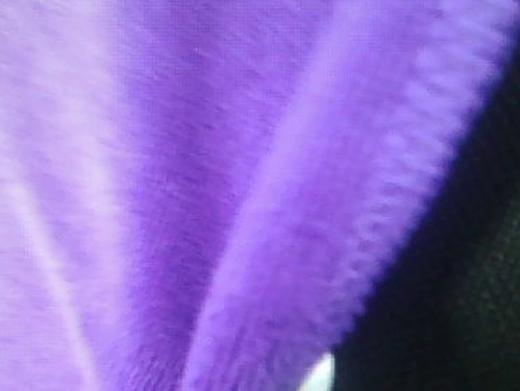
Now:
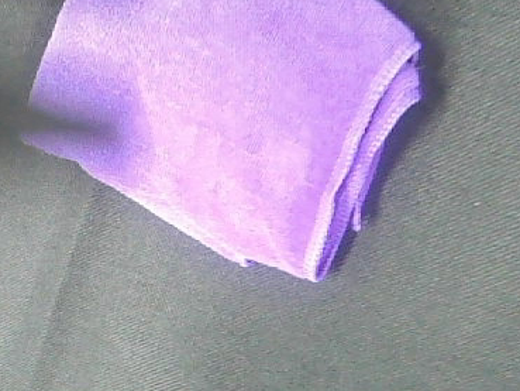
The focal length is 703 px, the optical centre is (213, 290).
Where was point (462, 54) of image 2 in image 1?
out of view
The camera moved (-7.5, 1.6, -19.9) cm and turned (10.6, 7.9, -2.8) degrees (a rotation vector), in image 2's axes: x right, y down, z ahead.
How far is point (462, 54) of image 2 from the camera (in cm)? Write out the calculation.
Match in image 1: out of view, so can't triangulate
Depth by eye ~ 29.3 cm
